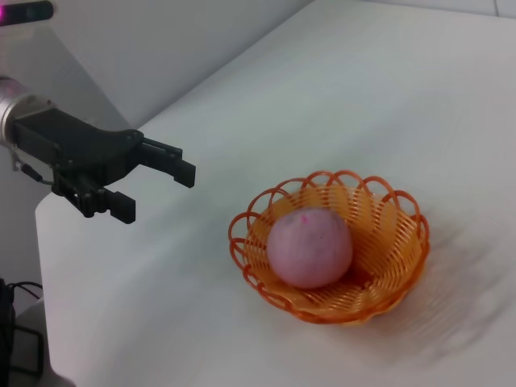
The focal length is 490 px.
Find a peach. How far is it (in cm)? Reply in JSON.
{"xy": [310, 247], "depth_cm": 35.5}
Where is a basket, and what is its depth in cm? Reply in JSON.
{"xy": [395, 258], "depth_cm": 35.1}
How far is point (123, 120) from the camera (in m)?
0.819
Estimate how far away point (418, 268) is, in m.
0.311
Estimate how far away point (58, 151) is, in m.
0.368
